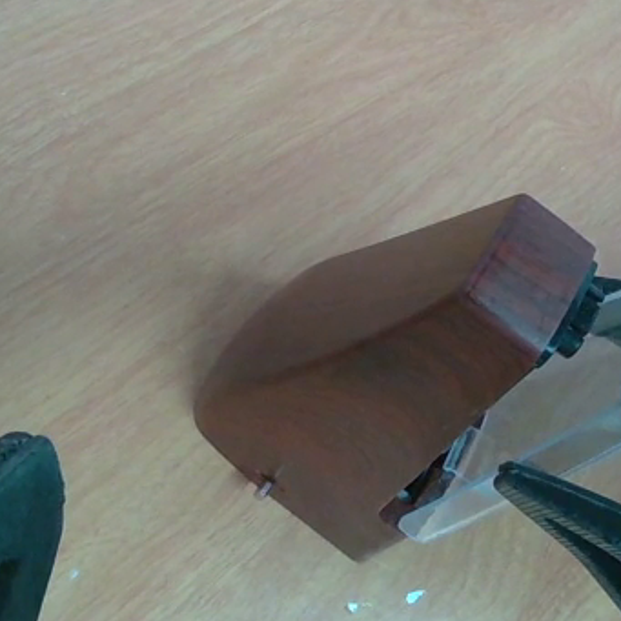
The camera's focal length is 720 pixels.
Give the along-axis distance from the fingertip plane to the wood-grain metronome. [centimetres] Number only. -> 10.1
